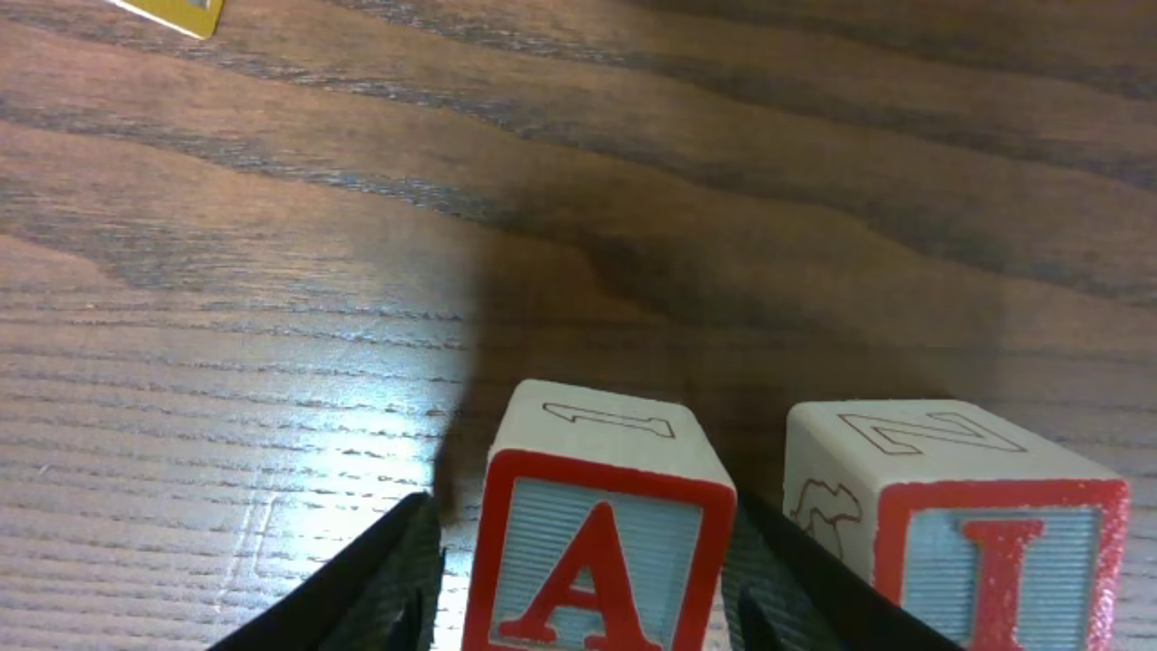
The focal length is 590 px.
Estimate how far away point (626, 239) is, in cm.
9.5
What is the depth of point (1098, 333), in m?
0.096
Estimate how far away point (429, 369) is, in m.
0.098
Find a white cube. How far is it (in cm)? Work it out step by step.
Location: (608, 494)
Endpoints: (481, 512), (726, 548)
Size in pixels = sqrt((726 - 481)**2 + (548 - 512)**2) = 248 px
Physical size ~ 3.0 cm
Depth = focal length * physical size / size in pixels = 590 * 3.0 / 248 = 7.1 cm
